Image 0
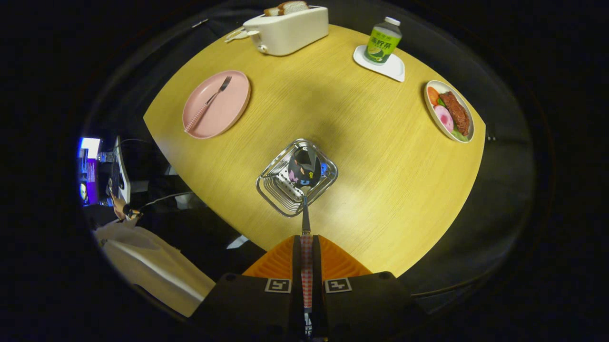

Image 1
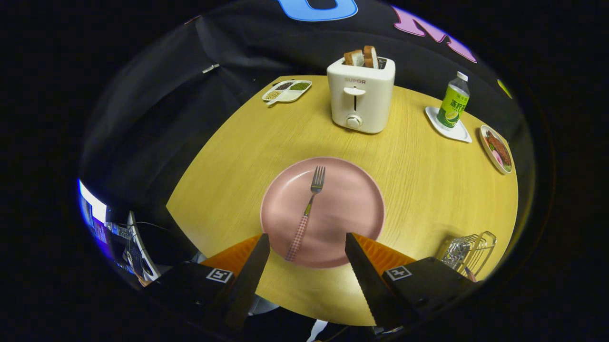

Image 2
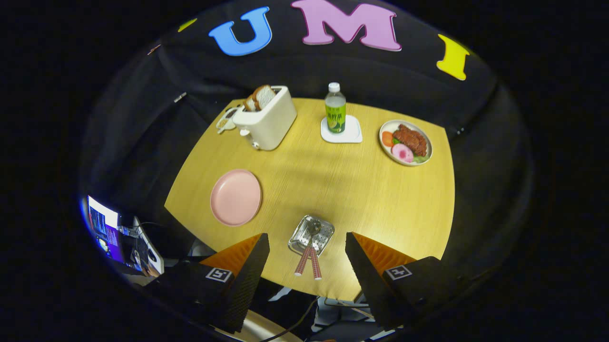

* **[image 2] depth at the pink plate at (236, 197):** 47.4 cm
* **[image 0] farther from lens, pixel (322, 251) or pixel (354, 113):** Pixel (354, 113)
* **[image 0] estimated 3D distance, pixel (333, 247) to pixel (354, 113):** 27.7 cm
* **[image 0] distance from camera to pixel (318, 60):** 27.5 cm
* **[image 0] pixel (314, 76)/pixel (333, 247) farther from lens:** Pixel (314, 76)
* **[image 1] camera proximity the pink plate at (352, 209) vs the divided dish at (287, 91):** The pink plate
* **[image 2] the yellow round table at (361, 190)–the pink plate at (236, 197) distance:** 39.4 cm
